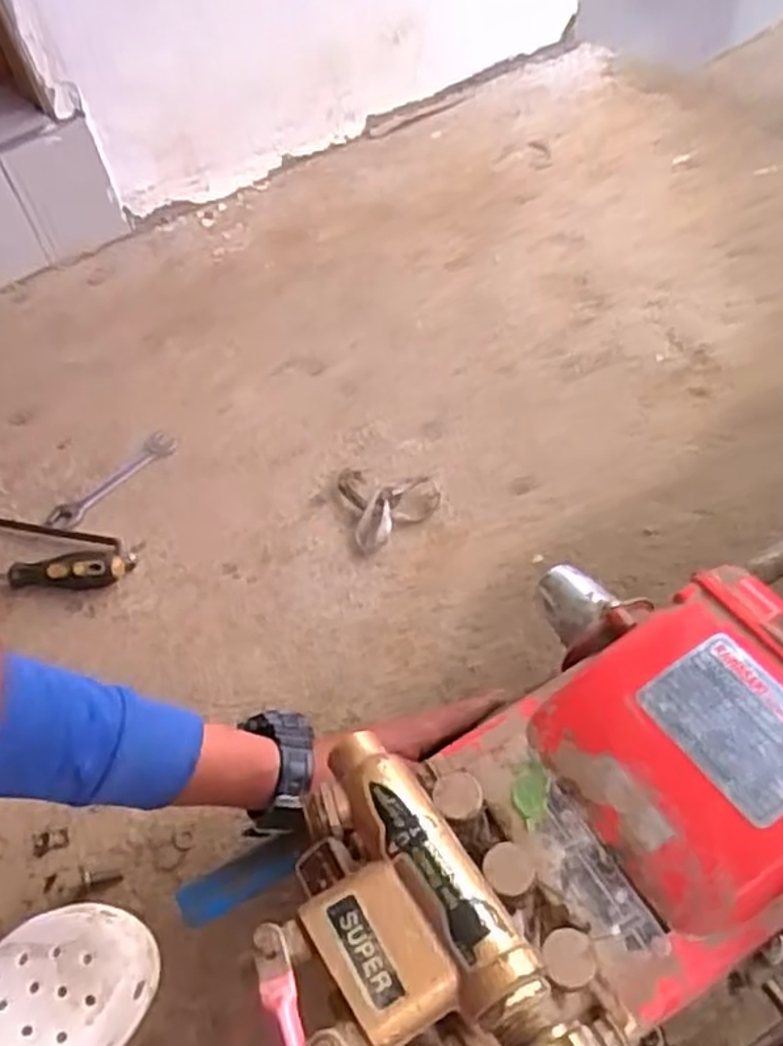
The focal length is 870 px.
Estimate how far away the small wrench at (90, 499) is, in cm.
88.0
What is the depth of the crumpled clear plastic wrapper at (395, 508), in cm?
82.0
